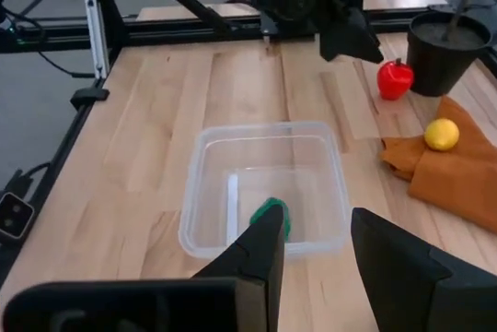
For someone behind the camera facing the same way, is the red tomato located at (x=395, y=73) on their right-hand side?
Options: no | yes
yes
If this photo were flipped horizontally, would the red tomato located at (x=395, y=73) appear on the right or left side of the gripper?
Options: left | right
left
